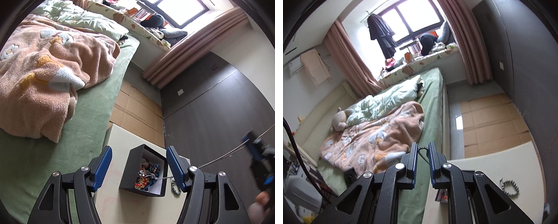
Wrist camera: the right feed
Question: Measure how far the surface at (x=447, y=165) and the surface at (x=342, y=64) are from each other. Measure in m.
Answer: 2.41

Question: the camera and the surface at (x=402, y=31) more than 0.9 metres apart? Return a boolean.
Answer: True

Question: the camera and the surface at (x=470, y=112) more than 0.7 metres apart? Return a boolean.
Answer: True

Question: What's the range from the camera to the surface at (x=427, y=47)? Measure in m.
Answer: 1.52

